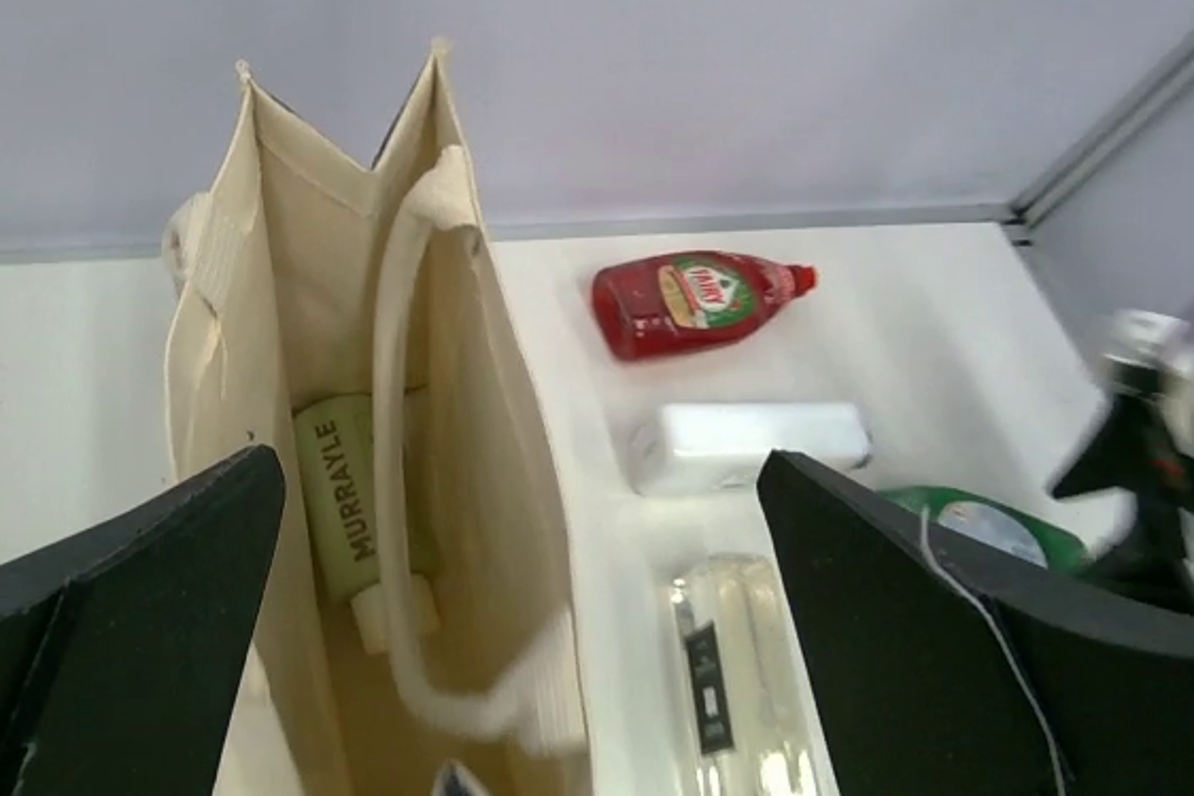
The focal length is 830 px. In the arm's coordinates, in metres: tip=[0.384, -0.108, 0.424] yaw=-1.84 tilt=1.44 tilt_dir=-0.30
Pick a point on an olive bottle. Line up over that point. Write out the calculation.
Olive bottle: pixel (349, 512)
Going straight down, the gripper lands at: (376, 759)
Offset right in the image ≈ -0.032 m
Offset up in the image ≈ 0.129 m
Image right, in the arm's axes = (cos(yaw), sin(yaw)) = (cos(-1.84), sin(-1.84)) = (-0.266, -0.964)
Image up, in the arm's axes = (-sin(yaw), cos(yaw)) = (0.964, -0.266)
Move = offset right × image right + offset up × image up = -0.032 × (-0.266, -0.964) + 0.129 × (0.964, -0.266) = (0.133, -0.003) m
Target = tip + move = (0.384, -0.108) + (0.133, -0.003) = (0.517, -0.111) m
Distance to move = √(0.133² + (-0.003)²) = 0.133 m
Already lined up (within 0.02 m)? 0.133 ≥ 0.02, so no
